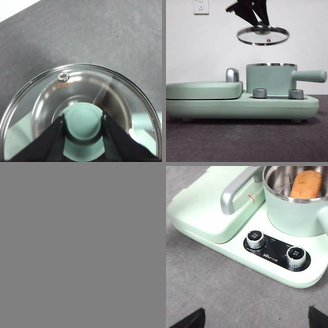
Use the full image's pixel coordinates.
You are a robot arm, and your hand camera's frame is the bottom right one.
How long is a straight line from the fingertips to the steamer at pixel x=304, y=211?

23.5 cm.

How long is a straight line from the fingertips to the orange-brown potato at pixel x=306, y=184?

26.9 cm.

